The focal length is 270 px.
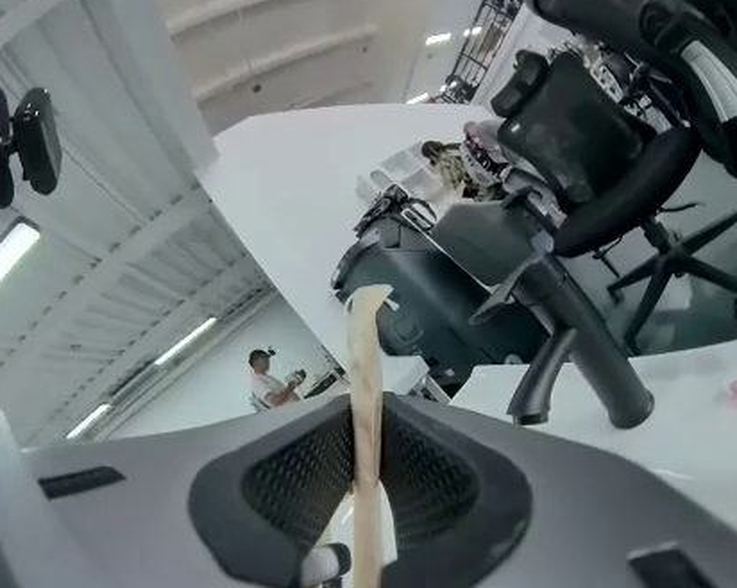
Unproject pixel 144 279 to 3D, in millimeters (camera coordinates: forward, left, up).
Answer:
(2442, 2429, 94)

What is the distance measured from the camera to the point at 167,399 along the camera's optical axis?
12.722 ft

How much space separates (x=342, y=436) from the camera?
4.05 inches

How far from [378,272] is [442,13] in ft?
20.01

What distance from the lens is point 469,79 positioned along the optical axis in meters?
4.68

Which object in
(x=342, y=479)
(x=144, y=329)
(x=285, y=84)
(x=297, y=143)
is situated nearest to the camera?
(x=342, y=479)

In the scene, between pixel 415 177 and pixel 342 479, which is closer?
pixel 342 479

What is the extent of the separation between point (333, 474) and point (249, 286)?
186.98 inches

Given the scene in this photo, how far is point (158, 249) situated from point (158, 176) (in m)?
0.90

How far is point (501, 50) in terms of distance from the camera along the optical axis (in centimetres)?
356.9

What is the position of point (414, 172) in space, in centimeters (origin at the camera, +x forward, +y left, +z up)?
(270.6, -49.7, 131.0)

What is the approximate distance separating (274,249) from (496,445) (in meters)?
1.80

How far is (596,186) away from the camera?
836 millimetres

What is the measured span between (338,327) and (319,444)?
1570 mm

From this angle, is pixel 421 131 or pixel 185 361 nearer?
pixel 421 131

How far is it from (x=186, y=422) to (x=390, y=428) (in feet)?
17.11

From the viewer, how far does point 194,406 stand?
3926mm

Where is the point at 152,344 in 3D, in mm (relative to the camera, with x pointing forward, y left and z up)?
(3406, 3178, -818)

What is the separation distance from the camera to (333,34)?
426.1 centimetres

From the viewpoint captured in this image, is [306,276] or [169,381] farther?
[169,381]

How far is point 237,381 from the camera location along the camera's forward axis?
416.6 centimetres

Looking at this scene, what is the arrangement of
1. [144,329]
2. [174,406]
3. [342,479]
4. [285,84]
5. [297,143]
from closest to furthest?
[342,479] < [297,143] < [144,329] < [174,406] < [285,84]

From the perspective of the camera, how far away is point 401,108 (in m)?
3.13
